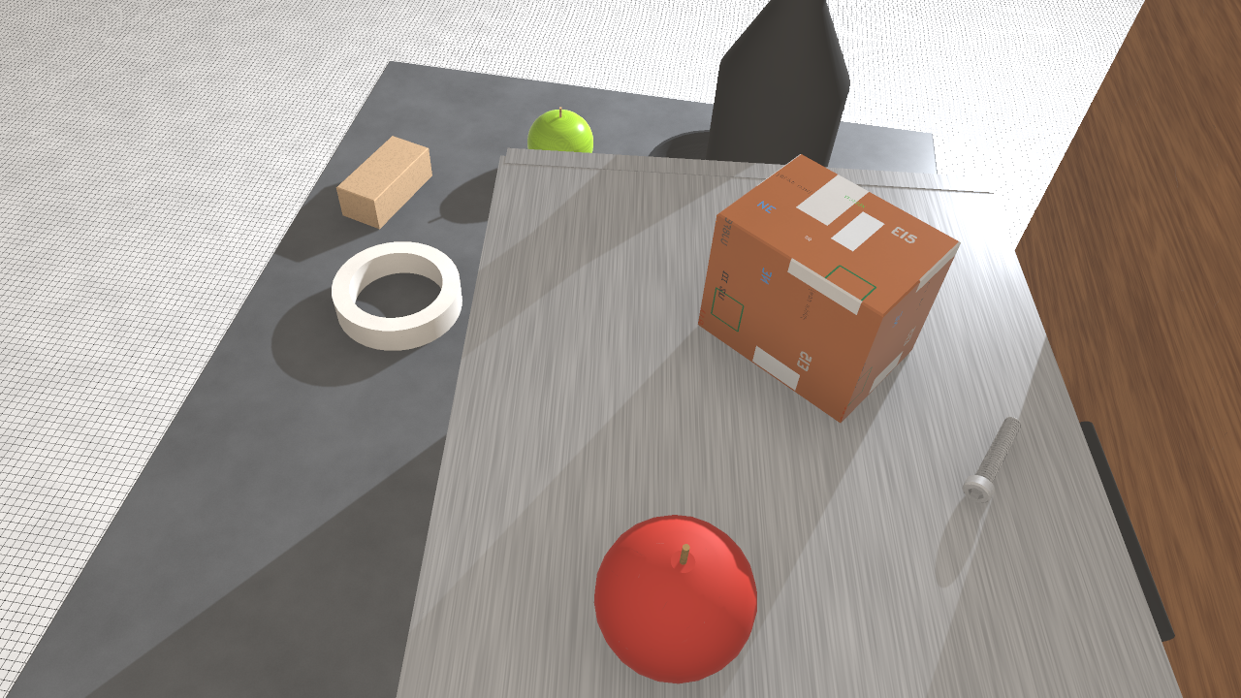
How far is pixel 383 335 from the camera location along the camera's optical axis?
714mm

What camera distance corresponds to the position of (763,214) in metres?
0.401

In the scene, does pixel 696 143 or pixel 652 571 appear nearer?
pixel 652 571

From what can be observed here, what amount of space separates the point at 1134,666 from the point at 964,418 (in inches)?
4.90

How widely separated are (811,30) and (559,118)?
341mm

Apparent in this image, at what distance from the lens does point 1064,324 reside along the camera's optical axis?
90.8 cm

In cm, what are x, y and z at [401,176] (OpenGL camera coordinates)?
(-20.1, 15.8, -82.3)

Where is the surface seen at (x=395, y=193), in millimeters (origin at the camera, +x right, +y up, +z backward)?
(-207, 143, -822)

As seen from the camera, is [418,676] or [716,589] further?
[418,676]

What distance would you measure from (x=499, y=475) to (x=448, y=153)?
57.8 centimetres

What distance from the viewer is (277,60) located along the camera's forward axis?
2162mm

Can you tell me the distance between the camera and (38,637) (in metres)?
1.224

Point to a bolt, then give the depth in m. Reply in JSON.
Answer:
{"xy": [992, 462], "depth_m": 0.399}

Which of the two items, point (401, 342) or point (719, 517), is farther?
point (401, 342)

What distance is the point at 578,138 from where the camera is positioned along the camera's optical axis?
0.846m

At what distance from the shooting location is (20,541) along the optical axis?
4.312 feet

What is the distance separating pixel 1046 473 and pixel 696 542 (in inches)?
7.53

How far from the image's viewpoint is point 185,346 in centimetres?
157.0
